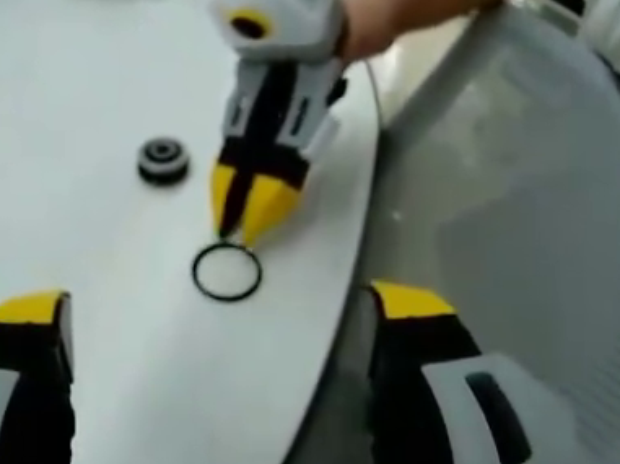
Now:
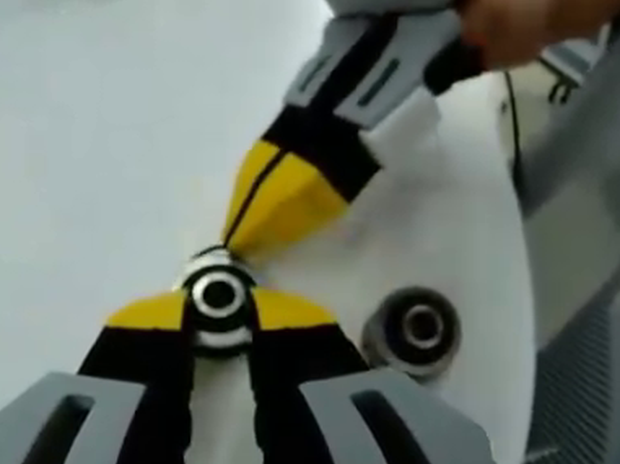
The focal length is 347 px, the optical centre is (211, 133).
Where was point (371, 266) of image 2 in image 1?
hidden
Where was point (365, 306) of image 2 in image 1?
hidden
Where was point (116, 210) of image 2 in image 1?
[120, 126]
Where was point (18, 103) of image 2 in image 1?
[57, 73]
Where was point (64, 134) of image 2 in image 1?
[90, 91]
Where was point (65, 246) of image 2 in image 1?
[90, 140]
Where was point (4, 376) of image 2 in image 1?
[48, 197]
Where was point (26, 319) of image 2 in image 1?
[65, 171]
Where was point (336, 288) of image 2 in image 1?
hidden
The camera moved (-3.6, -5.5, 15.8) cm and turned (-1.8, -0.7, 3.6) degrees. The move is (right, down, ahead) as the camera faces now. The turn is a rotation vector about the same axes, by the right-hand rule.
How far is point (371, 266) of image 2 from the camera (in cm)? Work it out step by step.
Same point in image 1: hidden, so can't triangulate
Depth ≈ 14.7 cm
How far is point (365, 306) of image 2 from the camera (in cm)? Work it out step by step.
Same point in image 1: hidden, so can't triangulate
Depth ≈ 13.0 cm
